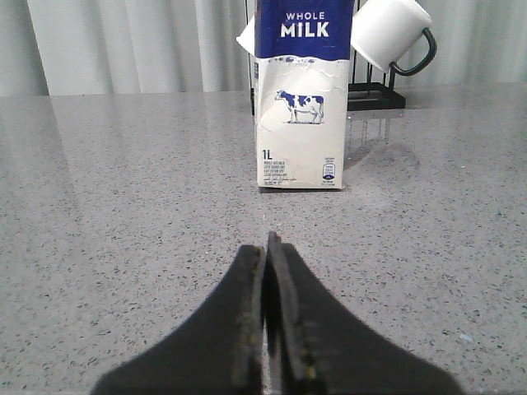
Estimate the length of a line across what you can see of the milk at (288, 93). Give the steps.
Physical size ≈ 7.3 cm
Edges: (254, 93), (346, 94)
Size in the image = √((346 − 254)² + (94 − 93)²) = 92 px
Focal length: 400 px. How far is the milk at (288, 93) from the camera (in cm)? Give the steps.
Depth = focal length × physical size ÷ size in the image = 400 × 7.3 ÷ 92 = 31.7 cm
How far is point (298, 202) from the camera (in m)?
0.339
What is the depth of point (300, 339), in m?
0.070
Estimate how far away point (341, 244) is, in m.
0.279
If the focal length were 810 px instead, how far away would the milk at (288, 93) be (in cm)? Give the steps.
Depth = focal length × physical size ÷ size in the image = 810 × 7.3 ÷ 92 = 64.3 cm
